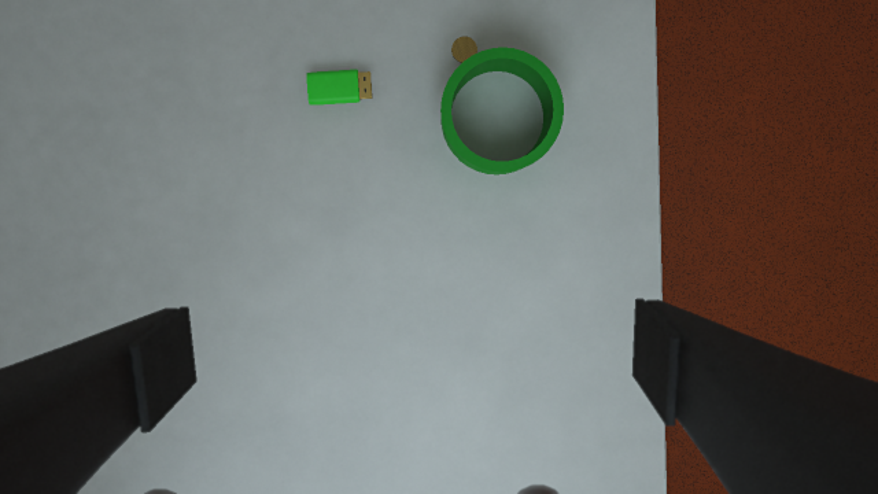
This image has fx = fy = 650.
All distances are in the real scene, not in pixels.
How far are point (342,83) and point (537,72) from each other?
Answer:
Approx. 0.15 meters
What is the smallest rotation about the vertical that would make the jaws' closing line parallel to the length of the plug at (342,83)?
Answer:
Approx. 2 degrees
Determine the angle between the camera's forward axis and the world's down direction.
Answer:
Approx. 4 degrees
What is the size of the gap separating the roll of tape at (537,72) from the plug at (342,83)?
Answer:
Approx. 0.06 meters
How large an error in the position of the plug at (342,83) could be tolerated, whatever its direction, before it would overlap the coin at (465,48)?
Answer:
Approx. 0.07 meters
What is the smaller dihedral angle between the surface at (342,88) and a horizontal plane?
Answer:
Approx. 0 degrees
